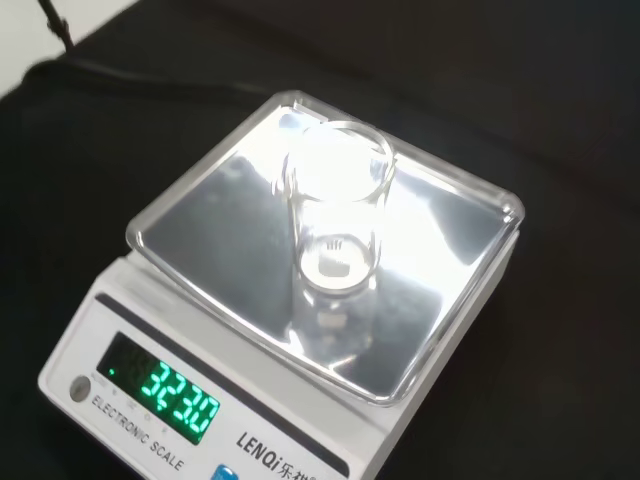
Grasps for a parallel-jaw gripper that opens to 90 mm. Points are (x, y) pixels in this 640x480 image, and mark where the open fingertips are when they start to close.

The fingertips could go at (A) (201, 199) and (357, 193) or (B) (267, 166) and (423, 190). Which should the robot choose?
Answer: B

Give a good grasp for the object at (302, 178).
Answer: [[267, 190], [410, 189]]

